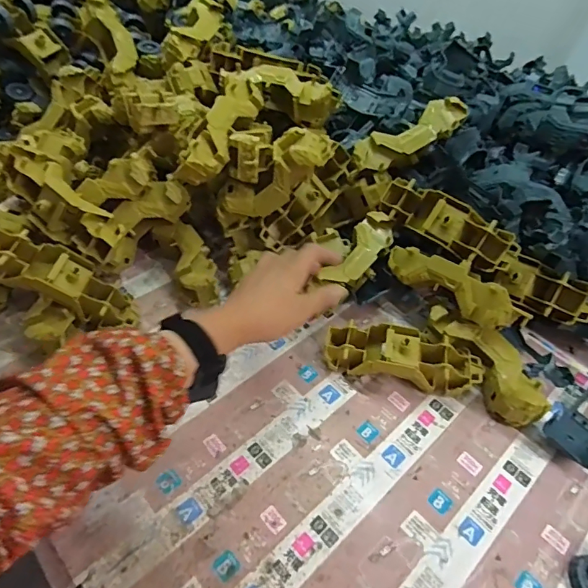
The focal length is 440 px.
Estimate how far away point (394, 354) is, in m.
0.485
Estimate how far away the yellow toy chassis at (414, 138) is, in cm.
58.9
